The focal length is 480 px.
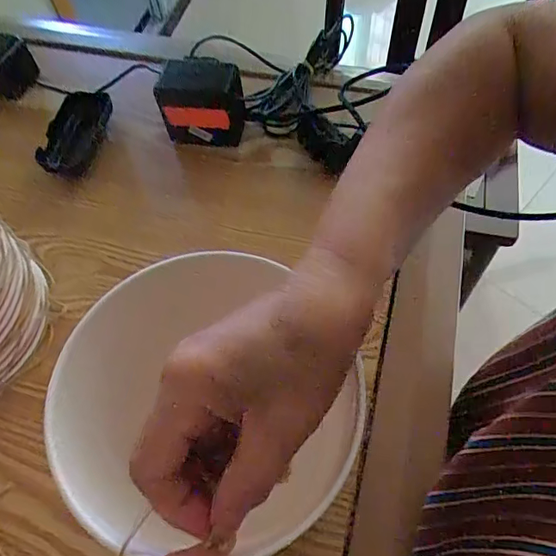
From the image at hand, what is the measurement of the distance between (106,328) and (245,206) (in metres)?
0.24

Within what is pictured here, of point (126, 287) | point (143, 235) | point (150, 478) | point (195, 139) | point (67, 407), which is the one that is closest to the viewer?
point (150, 478)

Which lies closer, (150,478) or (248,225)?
(150,478)

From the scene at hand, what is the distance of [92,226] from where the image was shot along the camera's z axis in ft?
1.56

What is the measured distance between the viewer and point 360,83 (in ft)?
1.80

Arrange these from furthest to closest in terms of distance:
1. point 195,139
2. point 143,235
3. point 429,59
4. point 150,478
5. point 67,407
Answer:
1. point 195,139
2. point 143,235
3. point 429,59
4. point 67,407
5. point 150,478

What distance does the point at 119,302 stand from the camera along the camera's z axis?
27.1 cm

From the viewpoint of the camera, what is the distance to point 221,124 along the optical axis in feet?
1.62

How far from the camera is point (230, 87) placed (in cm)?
47.6

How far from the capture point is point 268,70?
1.802ft

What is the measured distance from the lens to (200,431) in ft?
0.64

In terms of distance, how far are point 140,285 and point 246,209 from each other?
21.7cm

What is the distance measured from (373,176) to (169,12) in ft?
6.93

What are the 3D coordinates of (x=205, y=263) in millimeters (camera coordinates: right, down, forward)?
(-43, -8, 283)

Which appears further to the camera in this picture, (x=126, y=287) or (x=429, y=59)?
(x=429, y=59)

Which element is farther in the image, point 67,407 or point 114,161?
point 114,161

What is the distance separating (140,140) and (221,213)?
0.14 m

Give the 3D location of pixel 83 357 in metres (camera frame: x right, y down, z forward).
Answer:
(-0.104, 0.043, 0.257)

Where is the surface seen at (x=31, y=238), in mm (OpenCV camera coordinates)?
(-241, -38, 469)

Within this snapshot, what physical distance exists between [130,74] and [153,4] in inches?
73.00

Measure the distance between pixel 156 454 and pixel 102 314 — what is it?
0.10m

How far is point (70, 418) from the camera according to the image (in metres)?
0.24

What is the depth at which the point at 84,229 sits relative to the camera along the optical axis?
0.48 metres
